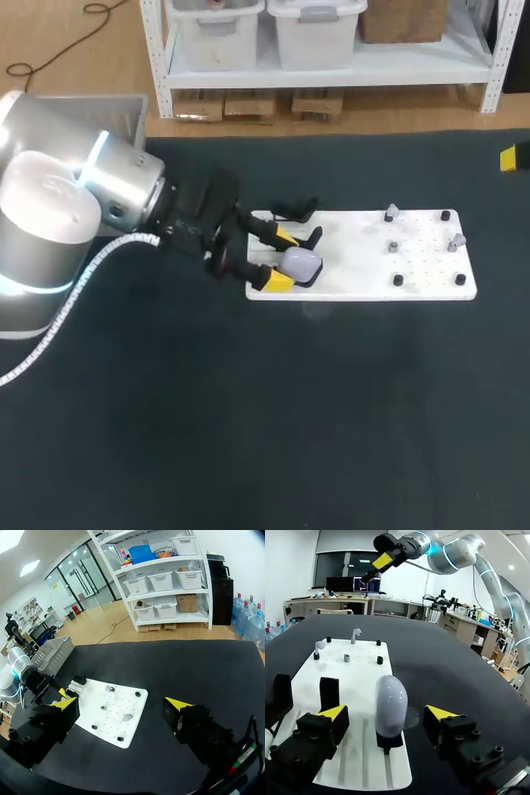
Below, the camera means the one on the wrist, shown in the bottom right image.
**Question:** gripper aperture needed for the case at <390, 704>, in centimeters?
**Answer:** roughly 2.3 cm

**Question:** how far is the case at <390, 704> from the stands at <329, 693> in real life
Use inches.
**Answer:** Approximately 2.8 in.

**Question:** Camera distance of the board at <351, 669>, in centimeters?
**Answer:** 21.5 cm or so.

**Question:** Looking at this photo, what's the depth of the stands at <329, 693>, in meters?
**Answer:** Depth: 0.124 m.

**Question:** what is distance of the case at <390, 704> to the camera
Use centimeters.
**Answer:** I'd say 8.9 cm.

